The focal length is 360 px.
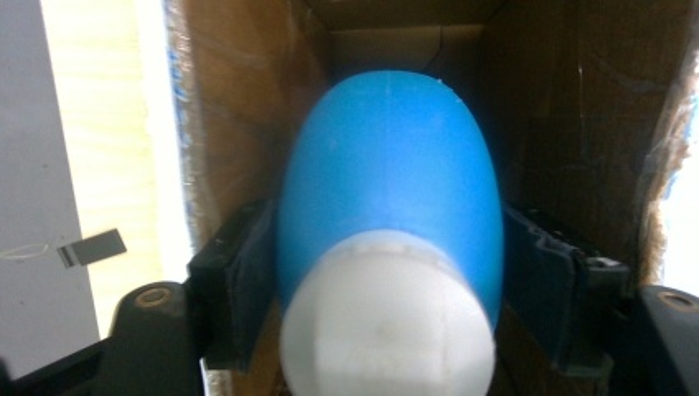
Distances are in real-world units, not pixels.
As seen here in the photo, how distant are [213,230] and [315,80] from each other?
0.121 metres

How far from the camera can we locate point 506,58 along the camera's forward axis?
164 millimetres

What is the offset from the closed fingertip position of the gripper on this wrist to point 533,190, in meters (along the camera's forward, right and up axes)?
(0.002, 0.050, 0.010)

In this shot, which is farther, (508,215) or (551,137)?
(551,137)

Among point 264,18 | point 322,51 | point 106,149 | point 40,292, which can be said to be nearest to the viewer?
point 264,18

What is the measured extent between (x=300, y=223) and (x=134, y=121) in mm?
250

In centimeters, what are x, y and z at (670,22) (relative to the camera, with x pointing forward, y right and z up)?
(6.9, 6.2, 3.4)

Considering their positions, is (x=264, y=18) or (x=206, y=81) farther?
(x=264, y=18)

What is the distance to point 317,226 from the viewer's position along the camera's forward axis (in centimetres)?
7.1

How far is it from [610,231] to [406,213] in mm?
49

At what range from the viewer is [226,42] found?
0.090 meters

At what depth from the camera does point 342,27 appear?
0.212 meters

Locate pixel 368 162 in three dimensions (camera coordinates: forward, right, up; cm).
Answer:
(7.0, 0.4, 0.7)

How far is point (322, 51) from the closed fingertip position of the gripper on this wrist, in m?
0.118

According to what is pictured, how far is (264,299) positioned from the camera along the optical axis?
0.078 m

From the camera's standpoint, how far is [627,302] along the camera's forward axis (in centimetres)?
6.4

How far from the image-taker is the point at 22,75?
16.90 inches

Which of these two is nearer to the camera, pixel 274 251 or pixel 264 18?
pixel 274 251

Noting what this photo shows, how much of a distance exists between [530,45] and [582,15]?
39 mm

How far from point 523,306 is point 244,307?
6.1 cm

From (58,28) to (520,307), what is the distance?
0.339 metres

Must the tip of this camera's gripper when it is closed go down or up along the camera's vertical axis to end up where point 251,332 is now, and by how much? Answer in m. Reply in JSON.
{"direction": "down", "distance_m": 0.020}

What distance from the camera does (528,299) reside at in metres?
0.079

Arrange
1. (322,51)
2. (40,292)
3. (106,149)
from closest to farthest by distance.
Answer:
(322,51) → (106,149) → (40,292)

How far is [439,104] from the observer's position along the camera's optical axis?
0.077 metres

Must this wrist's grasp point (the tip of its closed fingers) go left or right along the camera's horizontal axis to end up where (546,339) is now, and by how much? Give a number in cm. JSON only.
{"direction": "right", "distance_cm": 3.1}

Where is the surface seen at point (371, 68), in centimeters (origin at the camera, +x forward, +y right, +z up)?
(22.6, 1.4, 8.2)
